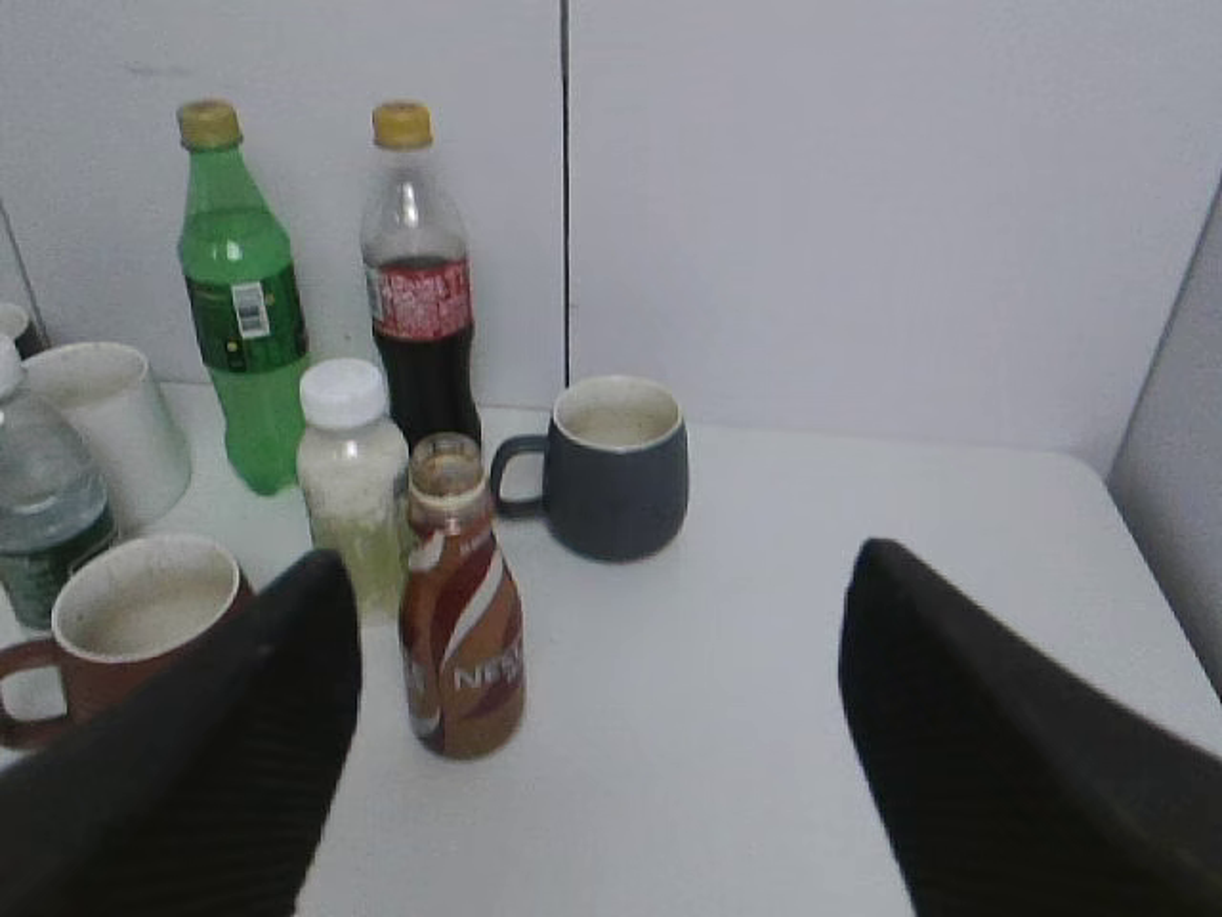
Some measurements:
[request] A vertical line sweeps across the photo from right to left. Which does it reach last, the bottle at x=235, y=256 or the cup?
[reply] the bottle
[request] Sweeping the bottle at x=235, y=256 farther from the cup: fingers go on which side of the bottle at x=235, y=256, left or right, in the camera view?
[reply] right
